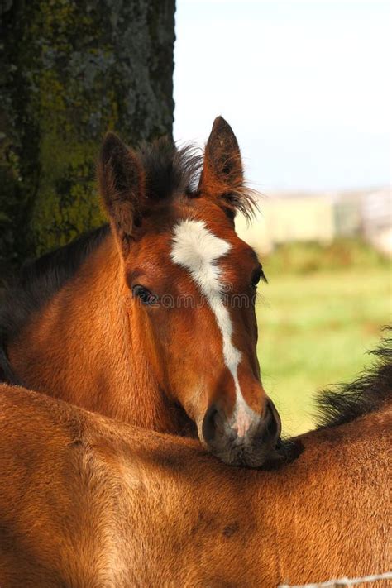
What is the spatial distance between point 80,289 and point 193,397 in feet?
5.83

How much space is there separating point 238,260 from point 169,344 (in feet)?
1.67

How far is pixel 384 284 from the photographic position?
4494cm

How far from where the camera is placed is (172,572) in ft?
21.5

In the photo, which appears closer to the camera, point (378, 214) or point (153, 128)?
point (153, 128)

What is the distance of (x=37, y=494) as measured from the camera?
6.54 metres

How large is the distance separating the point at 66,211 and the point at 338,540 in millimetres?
4733

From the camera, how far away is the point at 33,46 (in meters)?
10.8

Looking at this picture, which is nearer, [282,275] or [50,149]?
[50,149]

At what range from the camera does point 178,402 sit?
27.6ft

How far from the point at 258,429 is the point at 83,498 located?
859mm

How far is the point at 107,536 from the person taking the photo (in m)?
6.58

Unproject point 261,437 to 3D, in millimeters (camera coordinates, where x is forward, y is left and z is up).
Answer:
(7141, -262, -574)

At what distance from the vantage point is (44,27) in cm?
1084

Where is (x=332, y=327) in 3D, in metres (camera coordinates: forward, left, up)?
(35.06, -2.66, -0.66)

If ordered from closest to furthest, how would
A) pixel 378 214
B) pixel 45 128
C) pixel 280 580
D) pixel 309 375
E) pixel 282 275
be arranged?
pixel 280 580 < pixel 45 128 < pixel 309 375 < pixel 282 275 < pixel 378 214

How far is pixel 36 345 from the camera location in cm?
943

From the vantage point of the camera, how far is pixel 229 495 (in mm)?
6922

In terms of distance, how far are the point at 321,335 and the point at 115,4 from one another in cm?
2299

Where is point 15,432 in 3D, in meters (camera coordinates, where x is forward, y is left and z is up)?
(6.84, 0.69, -0.53)

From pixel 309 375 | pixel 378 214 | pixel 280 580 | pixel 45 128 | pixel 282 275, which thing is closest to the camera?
pixel 280 580

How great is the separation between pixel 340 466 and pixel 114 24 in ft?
15.2

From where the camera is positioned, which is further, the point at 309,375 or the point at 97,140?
the point at 309,375
